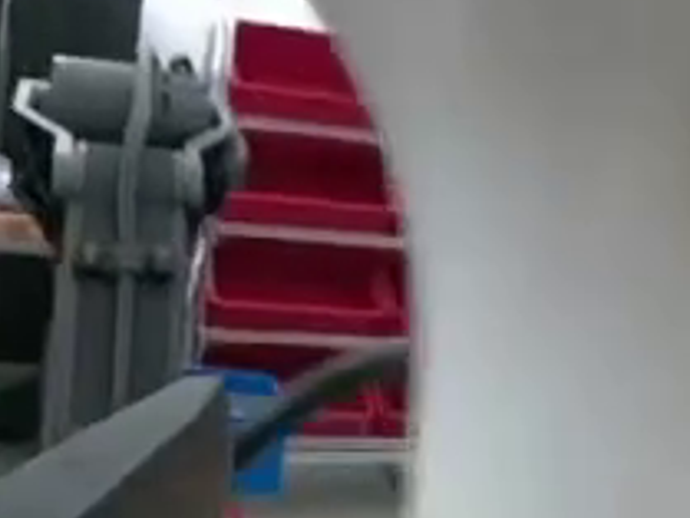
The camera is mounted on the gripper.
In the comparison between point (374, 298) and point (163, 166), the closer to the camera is point (163, 166).
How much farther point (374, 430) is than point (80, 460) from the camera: 3.001m.
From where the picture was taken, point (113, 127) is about 0.429m away.
